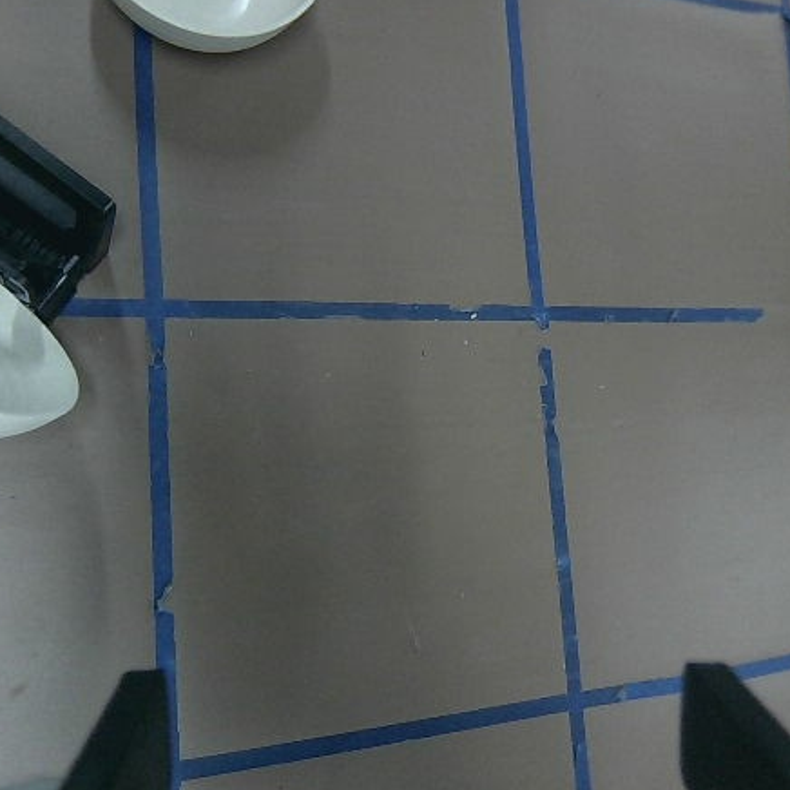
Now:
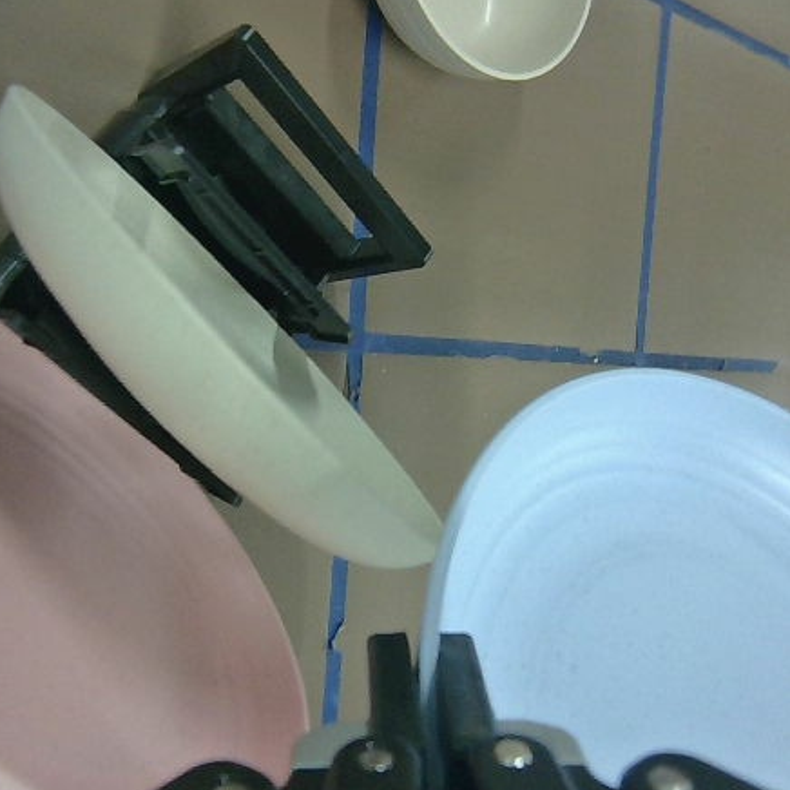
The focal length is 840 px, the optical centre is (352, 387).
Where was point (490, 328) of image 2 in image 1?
[322, 290]
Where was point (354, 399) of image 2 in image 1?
[154, 360]
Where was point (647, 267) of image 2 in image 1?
[532, 219]
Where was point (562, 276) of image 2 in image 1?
[412, 235]
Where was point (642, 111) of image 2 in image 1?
[494, 69]
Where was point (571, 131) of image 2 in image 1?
[400, 97]
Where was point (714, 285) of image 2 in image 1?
[638, 232]
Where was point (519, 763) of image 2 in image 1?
on the gripper
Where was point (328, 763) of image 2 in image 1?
on the gripper
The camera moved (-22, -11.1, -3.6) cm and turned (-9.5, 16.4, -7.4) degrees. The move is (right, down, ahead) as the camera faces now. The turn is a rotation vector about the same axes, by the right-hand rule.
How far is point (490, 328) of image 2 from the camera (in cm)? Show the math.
Same point in image 1: (322, 290)
Lens distortion: small
With the camera's turn undone = (322, 290) rotated by (9.5, -16.4, 7.4) degrees = (90, 115)
Disparity in x = 90 - 490 = -400 px
Pixels from centre = 90 - 352 = -262 px
Depth = (focal length * move right - pixels from centre * move ahead) / disparity = (840 * (-22) - (-262) * (-3.6)) / (-400) = (-18480 - 943.2) / (-400) = -19423.2 / (-400) = 48.6 cm
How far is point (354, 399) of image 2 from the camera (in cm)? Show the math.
Same point in image 1: (154, 360)
Lens distortion: small
With the camera's turn undone = (154, 360) rotated by (9.5, -16.4, 7.4) degrees = (-119, 160)
Disparity in x = -119 - 354 = -473 px
Pixels from centre = -119 - 352 = -471 px
Depth = (focal length * move right - pixels from centre * move ahead) / disparity = (840 * (-22) - (-471) * (-3.6)) / (-473) = (-18480 - 1695.6) / (-473) = -20175.6 / (-473) = 42.7 cm
